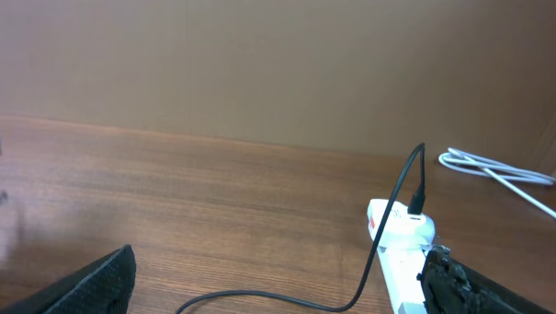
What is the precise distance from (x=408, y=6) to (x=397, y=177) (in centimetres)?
30.4

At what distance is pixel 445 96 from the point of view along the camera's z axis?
1.914 ft

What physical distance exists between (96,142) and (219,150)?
23.9 centimetres

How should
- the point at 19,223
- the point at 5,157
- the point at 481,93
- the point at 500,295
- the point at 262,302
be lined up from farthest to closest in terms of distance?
the point at 481,93 → the point at 5,157 → the point at 19,223 → the point at 262,302 → the point at 500,295

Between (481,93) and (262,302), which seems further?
(481,93)

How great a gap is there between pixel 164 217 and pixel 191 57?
0.327 meters

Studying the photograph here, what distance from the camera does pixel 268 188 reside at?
48.2 centimetres

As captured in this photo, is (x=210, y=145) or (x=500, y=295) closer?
(x=500, y=295)

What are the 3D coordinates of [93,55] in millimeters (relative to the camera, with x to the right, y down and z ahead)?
(-366, -201, 586)

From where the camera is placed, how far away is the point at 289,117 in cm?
61.9

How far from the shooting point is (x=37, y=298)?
62 mm

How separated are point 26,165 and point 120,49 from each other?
26.4 cm

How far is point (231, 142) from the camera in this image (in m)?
0.628

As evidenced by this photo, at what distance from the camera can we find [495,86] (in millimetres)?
569

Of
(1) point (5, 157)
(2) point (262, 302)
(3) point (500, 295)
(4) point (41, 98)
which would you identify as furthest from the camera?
(4) point (41, 98)

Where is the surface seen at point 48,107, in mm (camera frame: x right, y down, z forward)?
(-498, -108, 641)

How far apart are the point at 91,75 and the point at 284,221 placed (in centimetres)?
50.4

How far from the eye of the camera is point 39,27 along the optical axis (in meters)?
0.568

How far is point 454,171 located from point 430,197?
0.145 meters

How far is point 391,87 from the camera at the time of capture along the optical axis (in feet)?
1.905

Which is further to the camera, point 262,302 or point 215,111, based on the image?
point 215,111

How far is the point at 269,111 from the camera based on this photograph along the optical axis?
0.616 m

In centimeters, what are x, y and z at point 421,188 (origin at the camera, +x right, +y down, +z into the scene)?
(16.6, 3.6, 34.3)
